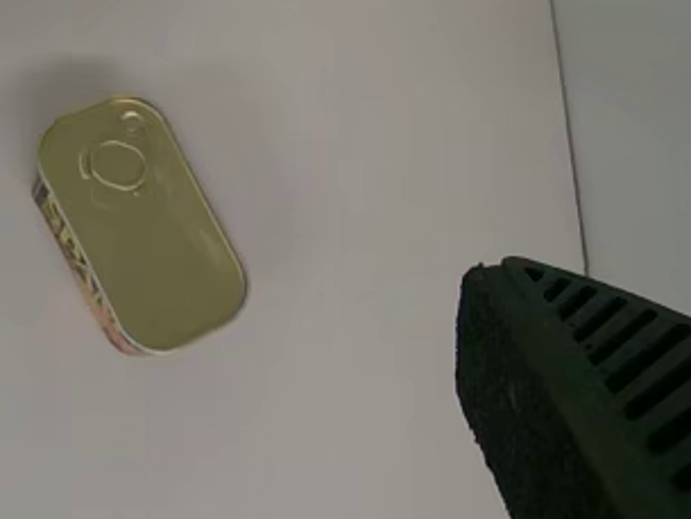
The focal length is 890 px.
distance from camera to the spot at pixel (x=581, y=236):
0.480 meters
the spot at pixel (x=424, y=218) depth estimate:
0.444 meters
the spot at pixel (x=583, y=209) depth:
0.483 meters
